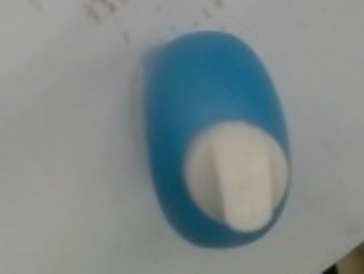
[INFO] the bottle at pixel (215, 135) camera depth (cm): 19
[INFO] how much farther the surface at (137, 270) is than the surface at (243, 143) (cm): 21
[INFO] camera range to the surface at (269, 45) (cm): 39
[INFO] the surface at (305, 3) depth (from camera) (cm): 40
